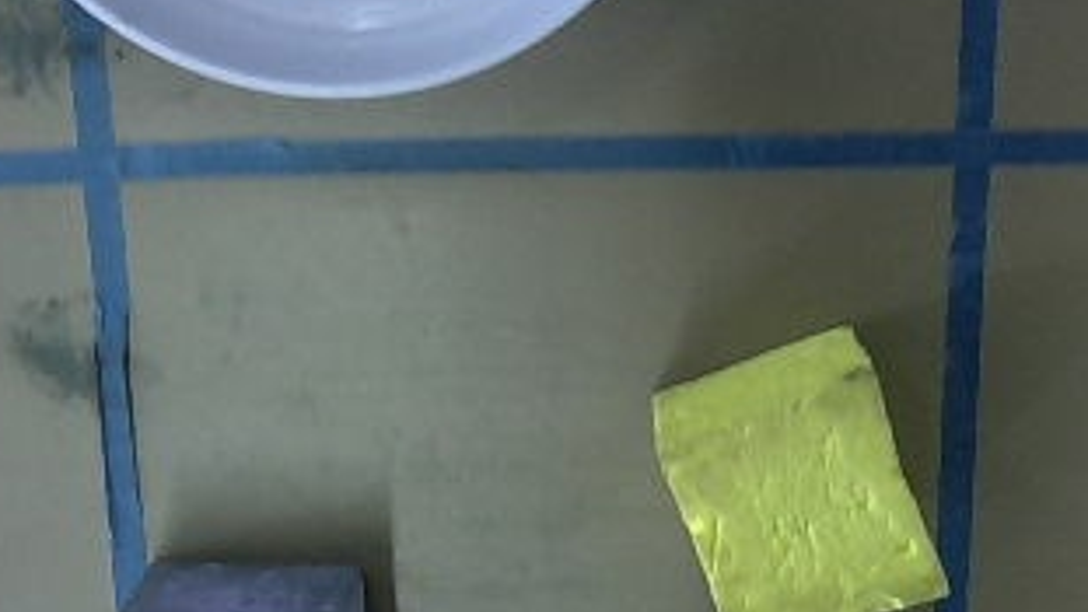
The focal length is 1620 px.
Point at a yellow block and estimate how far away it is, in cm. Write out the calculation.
Position in the image: (778, 449)
Edge pixels: (691, 530), (896, 460)
Size in pixels = sqrt((896 - 691)^2 + (530 - 460)^2) = 217 px
Actual size: about 5.4 cm
Distance from the camera = focal length * actual size / size in pixels = 1620 * 5.4 / 217 = 40.3 cm
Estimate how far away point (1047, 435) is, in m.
0.464
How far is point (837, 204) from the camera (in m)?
0.449
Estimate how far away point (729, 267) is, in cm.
45.3
